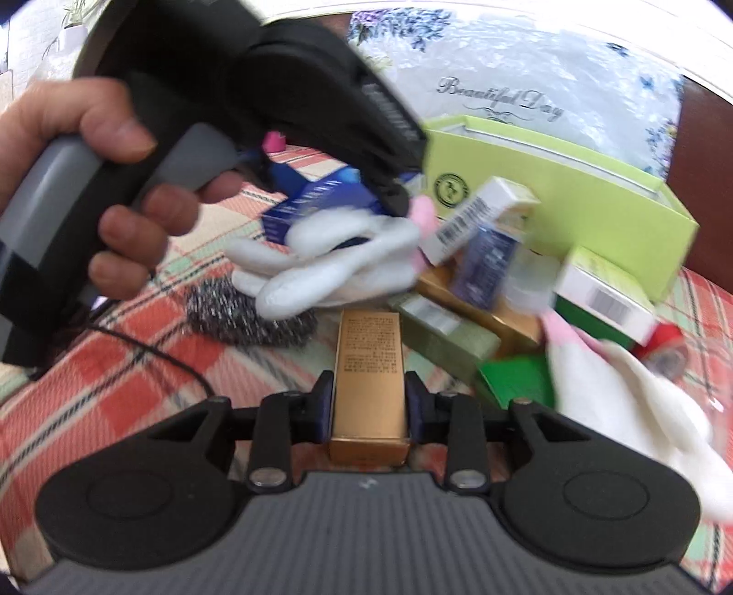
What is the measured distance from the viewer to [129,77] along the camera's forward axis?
0.232 feet

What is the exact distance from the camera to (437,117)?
43.2cm

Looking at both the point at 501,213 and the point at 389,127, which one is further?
the point at 501,213

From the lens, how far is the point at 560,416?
76 mm

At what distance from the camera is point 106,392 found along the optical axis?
14.8 cm

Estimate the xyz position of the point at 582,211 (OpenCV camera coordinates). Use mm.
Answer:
(183, -72, 242)

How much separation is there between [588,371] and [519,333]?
0.046m

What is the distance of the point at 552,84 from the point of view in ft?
1.045

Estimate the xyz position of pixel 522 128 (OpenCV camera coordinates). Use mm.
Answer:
(197, -213, 363)

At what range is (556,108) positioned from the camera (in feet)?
1.091

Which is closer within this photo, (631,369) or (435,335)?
(631,369)

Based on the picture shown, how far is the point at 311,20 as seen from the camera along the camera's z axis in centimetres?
8.0

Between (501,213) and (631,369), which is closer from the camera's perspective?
(631,369)

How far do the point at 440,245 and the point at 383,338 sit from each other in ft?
0.287

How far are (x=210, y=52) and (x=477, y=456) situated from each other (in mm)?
129

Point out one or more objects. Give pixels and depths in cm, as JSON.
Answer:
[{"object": "gold box", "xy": [369, 366], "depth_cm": 12.8}]

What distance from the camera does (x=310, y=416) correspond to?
91 millimetres

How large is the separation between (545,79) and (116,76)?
443 mm
